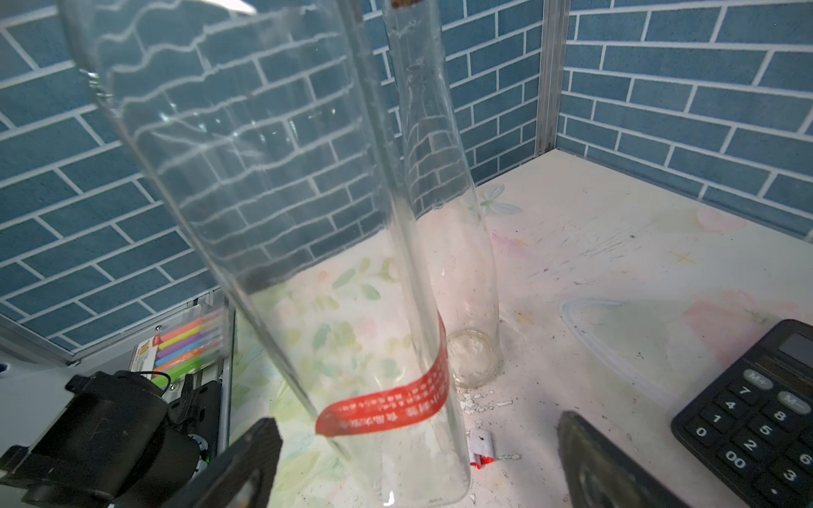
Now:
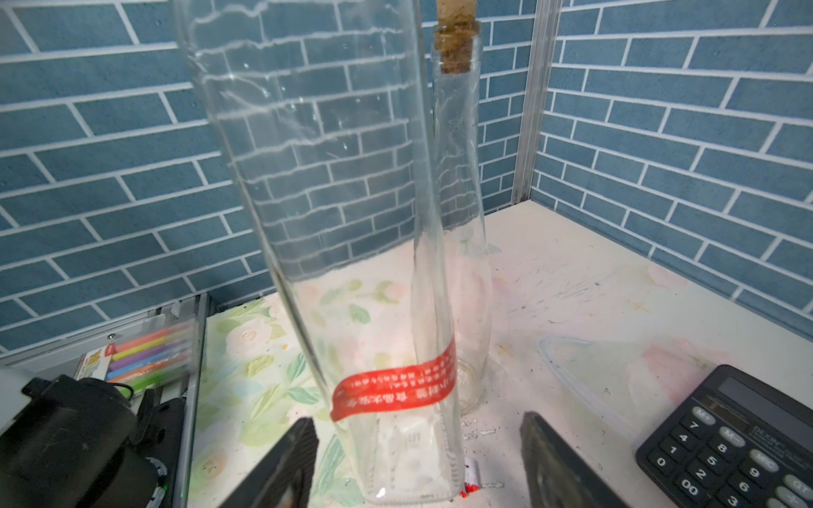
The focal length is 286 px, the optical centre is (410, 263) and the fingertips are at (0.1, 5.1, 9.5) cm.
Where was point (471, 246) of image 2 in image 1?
[470, 215]
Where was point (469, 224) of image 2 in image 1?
[461, 196]
